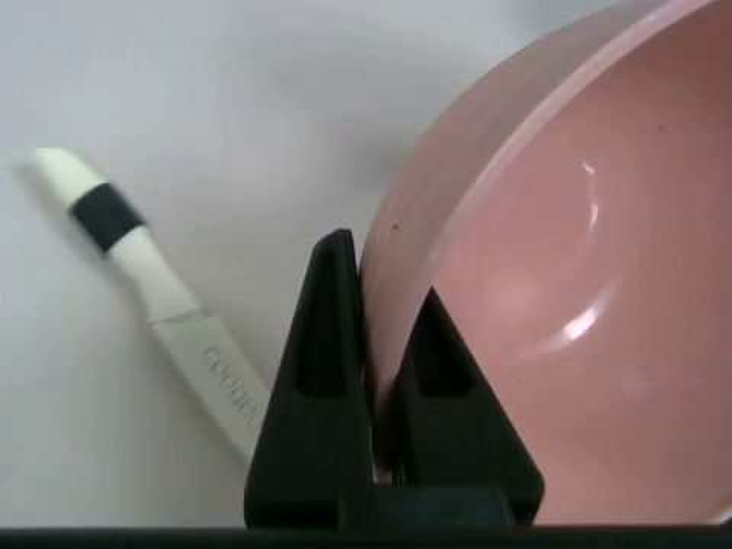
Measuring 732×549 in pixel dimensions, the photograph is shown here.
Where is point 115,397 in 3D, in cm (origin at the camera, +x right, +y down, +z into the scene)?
(-10.0, 4.9, 19.1)

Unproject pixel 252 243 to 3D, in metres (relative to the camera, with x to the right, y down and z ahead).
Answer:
(-0.055, -0.015, 0.240)

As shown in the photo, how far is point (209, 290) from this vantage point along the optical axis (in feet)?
0.729

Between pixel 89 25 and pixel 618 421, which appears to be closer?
pixel 618 421

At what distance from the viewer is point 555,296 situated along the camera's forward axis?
0.163m

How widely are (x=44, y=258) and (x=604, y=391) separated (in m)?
0.217

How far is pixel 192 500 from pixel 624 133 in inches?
7.69

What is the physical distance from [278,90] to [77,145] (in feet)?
0.367

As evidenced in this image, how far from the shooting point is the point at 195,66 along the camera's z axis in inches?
10.32

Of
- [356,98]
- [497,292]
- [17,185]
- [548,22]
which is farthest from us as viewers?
[548,22]

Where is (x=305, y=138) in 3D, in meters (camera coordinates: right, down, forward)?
(-0.034, -0.076, 0.276)

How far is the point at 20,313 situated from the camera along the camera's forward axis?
18.7cm

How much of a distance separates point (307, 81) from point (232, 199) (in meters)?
0.095

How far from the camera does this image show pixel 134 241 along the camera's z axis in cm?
20.6

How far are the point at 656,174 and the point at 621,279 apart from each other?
0.112ft

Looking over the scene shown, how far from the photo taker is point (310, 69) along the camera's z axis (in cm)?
29.6

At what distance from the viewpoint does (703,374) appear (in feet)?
0.525

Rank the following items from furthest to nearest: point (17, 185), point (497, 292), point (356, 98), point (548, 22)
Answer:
point (548, 22) > point (356, 98) > point (17, 185) > point (497, 292)

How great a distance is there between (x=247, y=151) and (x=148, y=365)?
0.394 feet

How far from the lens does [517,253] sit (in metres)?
0.155

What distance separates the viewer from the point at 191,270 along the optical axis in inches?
8.75

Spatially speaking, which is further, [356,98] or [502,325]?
[356,98]
